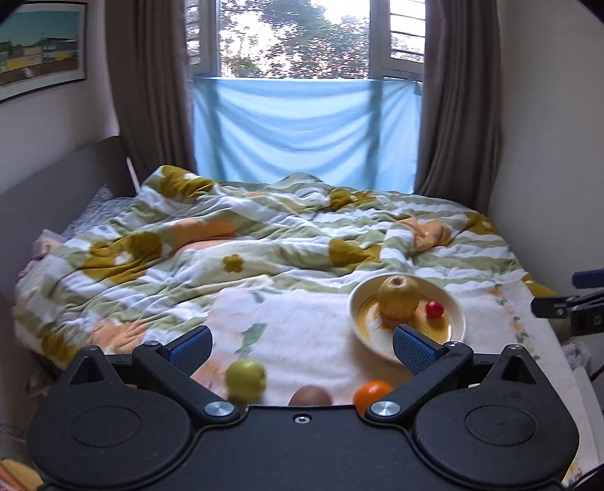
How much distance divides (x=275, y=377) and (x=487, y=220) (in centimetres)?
126.1

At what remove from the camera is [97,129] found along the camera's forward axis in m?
1.125

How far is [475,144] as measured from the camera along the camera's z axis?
1.212 meters

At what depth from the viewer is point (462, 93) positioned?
1.050 m

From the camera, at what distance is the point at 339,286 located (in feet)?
2.585

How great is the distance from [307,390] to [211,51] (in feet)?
5.562

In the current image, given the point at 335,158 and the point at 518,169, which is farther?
the point at 335,158

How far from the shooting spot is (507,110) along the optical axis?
0.969 meters

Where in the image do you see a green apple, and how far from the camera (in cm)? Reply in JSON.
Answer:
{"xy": [245, 377], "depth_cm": 31.4}

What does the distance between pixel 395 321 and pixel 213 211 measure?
0.780 meters

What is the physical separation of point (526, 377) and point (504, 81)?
1594mm

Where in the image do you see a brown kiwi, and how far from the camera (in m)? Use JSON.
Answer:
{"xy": [310, 397], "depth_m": 0.298}

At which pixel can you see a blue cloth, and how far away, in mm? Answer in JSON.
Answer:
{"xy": [302, 132], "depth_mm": 1460}

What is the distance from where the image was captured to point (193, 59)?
121.7 centimetres

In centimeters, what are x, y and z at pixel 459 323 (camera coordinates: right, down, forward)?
(25.2, 9.5, 39.4)

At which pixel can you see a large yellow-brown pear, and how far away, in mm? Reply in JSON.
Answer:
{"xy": [399, 297], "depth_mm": 410}

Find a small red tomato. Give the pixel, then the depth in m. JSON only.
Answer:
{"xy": [434, 309], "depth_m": 0.424}

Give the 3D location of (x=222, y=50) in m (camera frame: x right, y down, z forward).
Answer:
(-0.458, -1.220, 1.215)

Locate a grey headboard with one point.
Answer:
(57, 181)

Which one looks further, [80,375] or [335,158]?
[335,158]

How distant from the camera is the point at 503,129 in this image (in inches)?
41.01

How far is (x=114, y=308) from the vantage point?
704 millimetres
